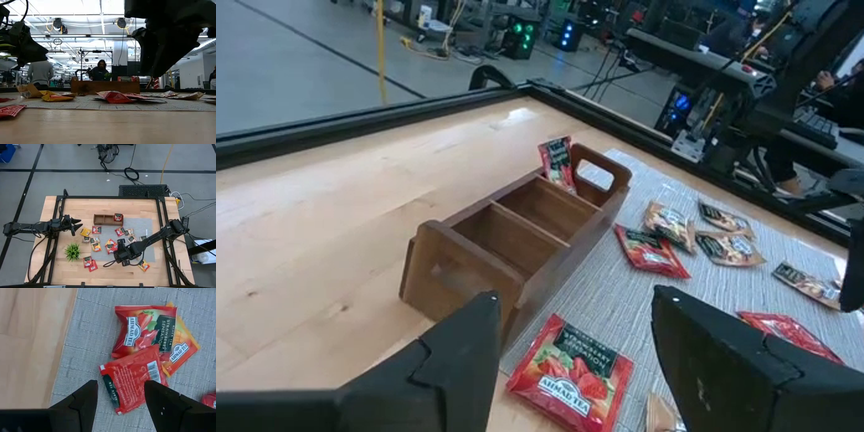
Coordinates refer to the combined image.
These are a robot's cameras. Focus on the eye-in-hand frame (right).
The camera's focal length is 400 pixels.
Verify: TCP axis passes within 3 cm of the tray seen at x=507, y=236.

No

Advance the TCP 6 cm along its approach direction: would it remain short of the red packet seen at x=569, y=370?

Yes

How much does the wrist need to advance for the fingertips to be even with the tray seen at x=507, y=236?

The tray seen at x=507, y=236 is 18.5 cm ahead.

